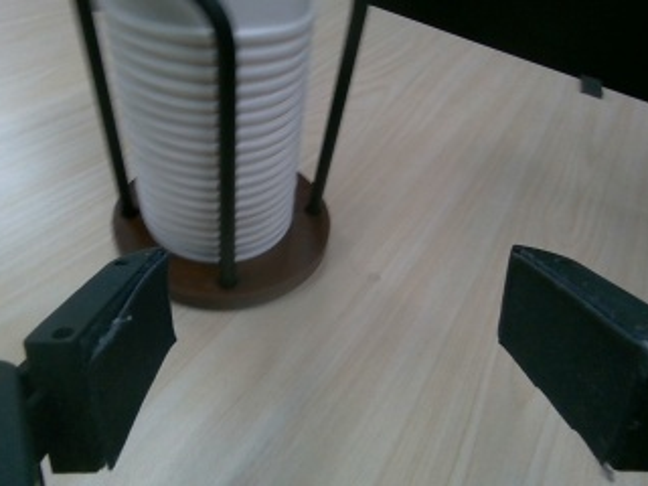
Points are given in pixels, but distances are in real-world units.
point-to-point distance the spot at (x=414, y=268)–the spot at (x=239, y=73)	138 mm
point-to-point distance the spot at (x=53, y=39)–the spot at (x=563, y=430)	426 mm
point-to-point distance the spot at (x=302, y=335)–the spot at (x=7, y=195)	167 mm
